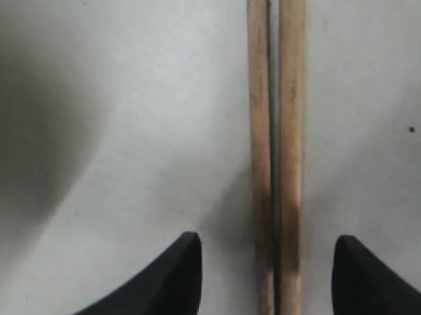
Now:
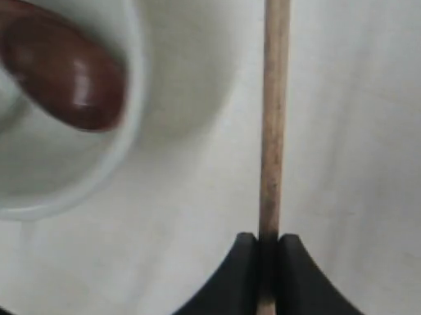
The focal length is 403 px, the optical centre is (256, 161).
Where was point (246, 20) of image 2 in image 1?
[112, 114]
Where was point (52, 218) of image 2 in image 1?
out of view
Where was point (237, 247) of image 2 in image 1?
on the gripper
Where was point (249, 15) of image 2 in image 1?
[117, 110]
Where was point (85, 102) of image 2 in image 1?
out of view
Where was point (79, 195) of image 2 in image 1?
out of view
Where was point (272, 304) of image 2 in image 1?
on the gripper
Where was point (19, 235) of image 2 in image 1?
out of view
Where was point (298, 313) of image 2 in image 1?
on the gripper
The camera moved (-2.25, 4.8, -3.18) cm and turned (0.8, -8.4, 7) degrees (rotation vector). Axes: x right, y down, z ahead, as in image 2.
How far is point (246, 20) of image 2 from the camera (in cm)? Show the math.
Match in image 1: (112, 114)
Lens distortion: small
With the camera's turn undone = (112, 114) rotated by (-0.8, 8.4, -7) degrees = (172, 135)
Parallax in y = 135 - 20 = 115 px
Pixels from centre = 135 - 161 = -26 px
Depth = (focal length × move down - pixels from centre × move ahead) / parallax = (403 × 4.8 - (-26) × (-3.18)) / 115 = (1934.4 - 82.68) / 115 = 1851.72 / 115 = 16.1 cm
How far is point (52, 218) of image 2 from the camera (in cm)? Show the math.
Match in image 1: out of view, so can't triangulate
Depth ≈ 20.7 cm
